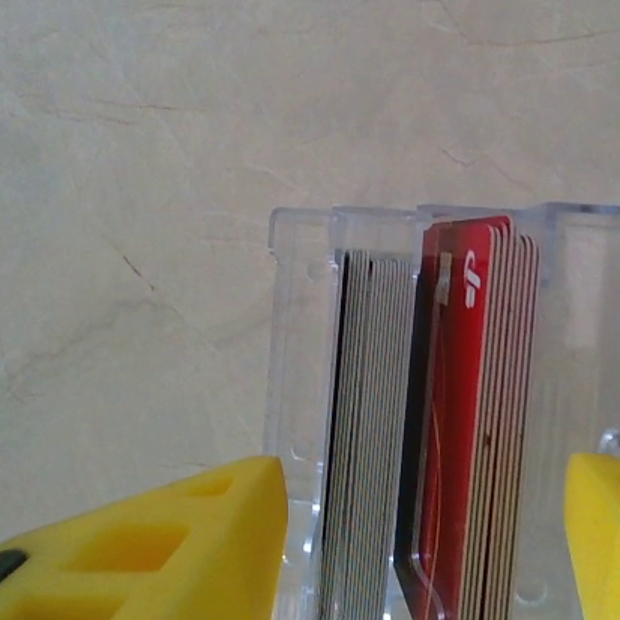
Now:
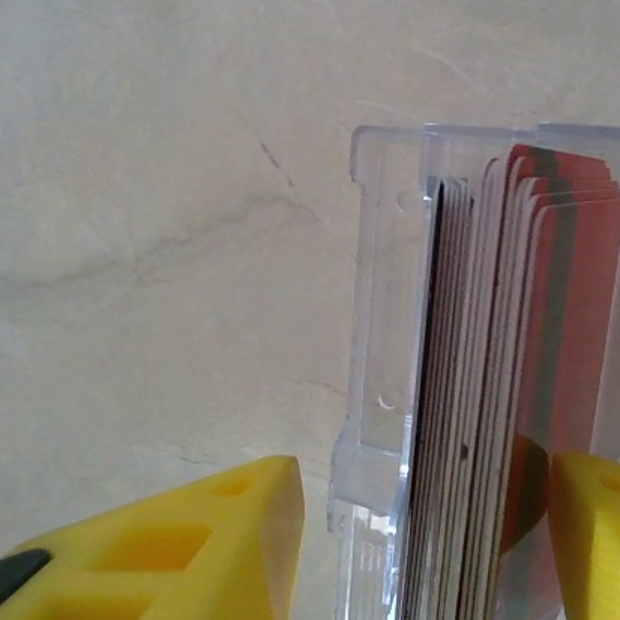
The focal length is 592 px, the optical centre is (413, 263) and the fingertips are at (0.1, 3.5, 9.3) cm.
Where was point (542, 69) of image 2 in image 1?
[347, 171]
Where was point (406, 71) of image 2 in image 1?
[241, 183]
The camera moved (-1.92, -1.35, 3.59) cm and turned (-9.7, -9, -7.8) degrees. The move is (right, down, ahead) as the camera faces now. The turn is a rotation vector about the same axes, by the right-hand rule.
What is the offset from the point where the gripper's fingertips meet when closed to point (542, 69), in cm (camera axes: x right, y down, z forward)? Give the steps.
Match in image 1: (347, 171)
Lens distortion: small
Without the rotation = (347, 171) rotated by (9.7, 9, 7.8) degrees = (460, 63)
Shift in x = 460 − 542 = -82 px
Pixels from centre = 460 − 413 = 47 px
Depth = (focal length × move right − pixels from centre × move ahead) / shift = (592 × (-1.92) − 47 × 3.59) / (-82) = (-1136.64 − 168.73) / (-82) = -1305.37 / (-82) = 15.9 cm
Right of the camera = (x − centre x) × depth / focal length = (542 − 413) × 15.9 / 592 = 3.5 cm
Down from the camera = (y − centre y) × depth / focal length = (69 − 263) × 15.9 / 592 = -5.2 cm
Offset = (right, down, depth) − fingertips = (3.5, -5.2, 15.9) − (0.1, 3.5, 9.3) = (3.4, -8.7, 6.6) cm
Is that point where the fingertips would close? no
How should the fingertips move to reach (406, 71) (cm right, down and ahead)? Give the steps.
Match in image 1: (241, 183)
Lens distortion: small
Without the rotation = (241, 183) rotated by (9.7, 9, 7.8) degrees = (353, 65)
Shift in x = 353 − 406 = -53 px
Pixels from centre = 353 − 413 = -60 px
Depth = (focal length × move right − pixels from centre × move ahead) / shift = (592 × (-1.92) − (-60) × 3.59) / (-53) = (-1136.64 − (-215.4)) / (-53) = -921.24 / (-53) = 17.4 cm
Right of the camera = (x − centre x) × depth / focal length = (406 − 413) × 17.4 / 592 = -0.2 cm
Down from the camera = (y − centre y) × depth / focal length = (71 − 263) × 17.4 / 592 = -5.6 cm
Offset = (right, down, depth) − fingertips = (-0.2, -5.6, 17.4) − (0.1, 3.5, 9.3) = (-0.3, -9.1, 8.1) cm
Is that point where the fingertips would close? no
